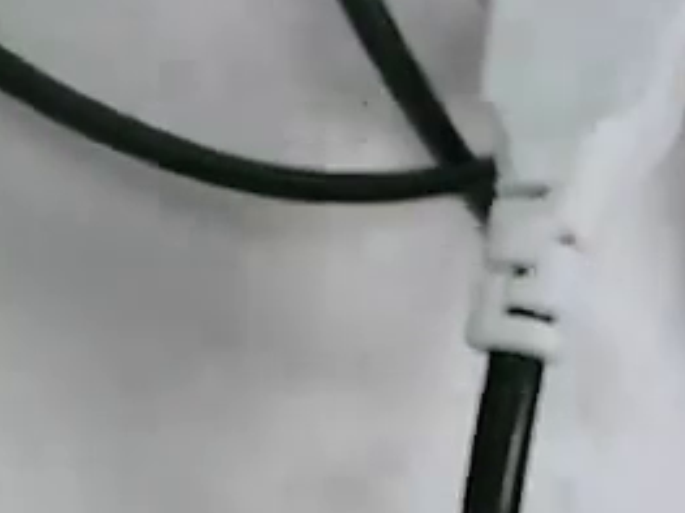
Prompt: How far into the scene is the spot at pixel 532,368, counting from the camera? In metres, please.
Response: 0.109 metres

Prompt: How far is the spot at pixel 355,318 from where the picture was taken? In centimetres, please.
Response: 15.8 centimetres

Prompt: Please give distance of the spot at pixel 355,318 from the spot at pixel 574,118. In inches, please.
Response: 2.2 inches

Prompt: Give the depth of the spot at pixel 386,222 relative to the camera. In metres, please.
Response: 0.151 metres

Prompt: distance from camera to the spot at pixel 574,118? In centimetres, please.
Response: 11.0 centimetres

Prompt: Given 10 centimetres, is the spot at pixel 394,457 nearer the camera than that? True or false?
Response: false

